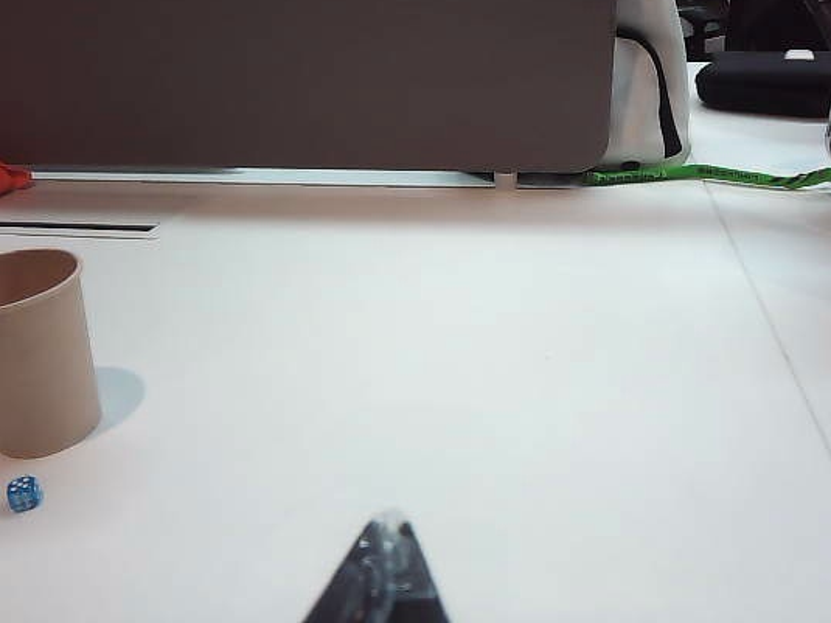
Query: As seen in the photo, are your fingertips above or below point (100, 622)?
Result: Above
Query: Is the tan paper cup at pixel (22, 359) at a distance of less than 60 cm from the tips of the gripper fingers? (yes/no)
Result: Yes
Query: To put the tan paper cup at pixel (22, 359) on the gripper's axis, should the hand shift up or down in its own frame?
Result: Down
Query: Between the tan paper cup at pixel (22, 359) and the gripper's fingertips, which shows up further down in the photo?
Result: The gripper's fingertips
